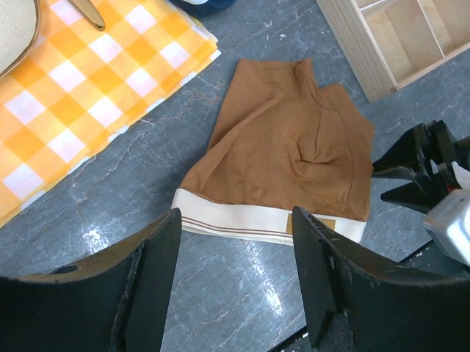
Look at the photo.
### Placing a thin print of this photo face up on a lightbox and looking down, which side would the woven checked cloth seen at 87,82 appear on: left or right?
left

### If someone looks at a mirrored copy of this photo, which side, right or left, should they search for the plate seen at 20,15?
right

